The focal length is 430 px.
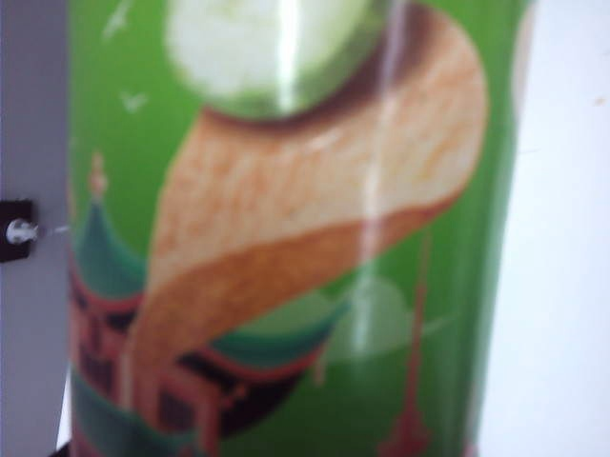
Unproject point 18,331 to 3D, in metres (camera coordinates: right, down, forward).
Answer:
(-0.442, 0.153, 0.651)

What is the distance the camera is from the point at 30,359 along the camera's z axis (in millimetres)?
681

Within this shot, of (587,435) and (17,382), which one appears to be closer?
(587,435)

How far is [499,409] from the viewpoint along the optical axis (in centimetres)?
22.1

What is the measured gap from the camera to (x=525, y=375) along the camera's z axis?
0.714 feet

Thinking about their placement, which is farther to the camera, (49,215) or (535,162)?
(49,215)

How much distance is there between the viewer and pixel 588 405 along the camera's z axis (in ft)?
0.699

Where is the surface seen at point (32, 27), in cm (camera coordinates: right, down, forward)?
(-38.3, -27.7, 59.0)

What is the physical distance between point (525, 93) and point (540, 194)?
4.9cm

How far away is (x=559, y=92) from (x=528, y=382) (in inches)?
5.61

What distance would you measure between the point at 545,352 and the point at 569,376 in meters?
0.016

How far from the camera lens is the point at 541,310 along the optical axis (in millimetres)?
215

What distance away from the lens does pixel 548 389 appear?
0.709ft

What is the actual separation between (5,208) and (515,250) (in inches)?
25.35

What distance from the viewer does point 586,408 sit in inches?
8.40

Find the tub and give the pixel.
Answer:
(287, 239)

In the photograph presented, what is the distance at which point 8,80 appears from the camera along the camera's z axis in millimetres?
568
